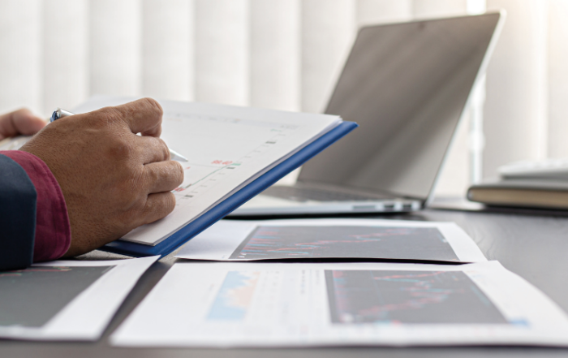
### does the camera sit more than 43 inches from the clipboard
no

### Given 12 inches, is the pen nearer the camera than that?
no

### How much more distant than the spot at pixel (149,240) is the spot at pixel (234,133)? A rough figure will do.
approx. 4 inches

